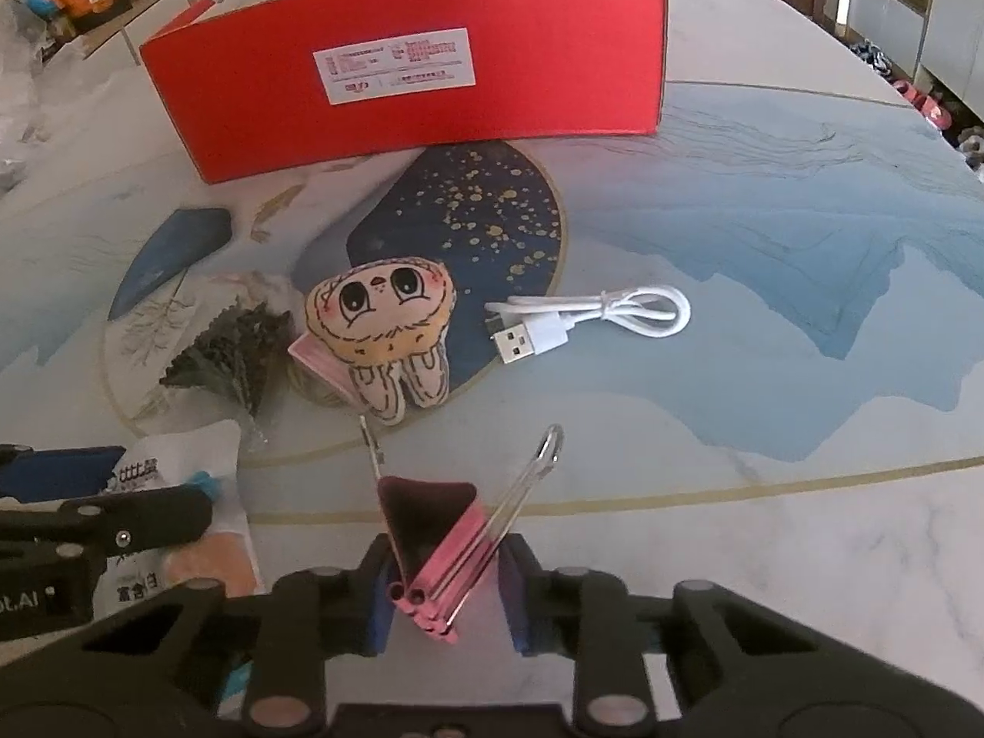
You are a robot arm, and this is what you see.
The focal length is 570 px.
the red box or the white printed packet farther away: The red box
the plush doll width: 4 cm
Euclidean distance the red box at <482, 24> to the plush doll at <384, 315>: 16 cm
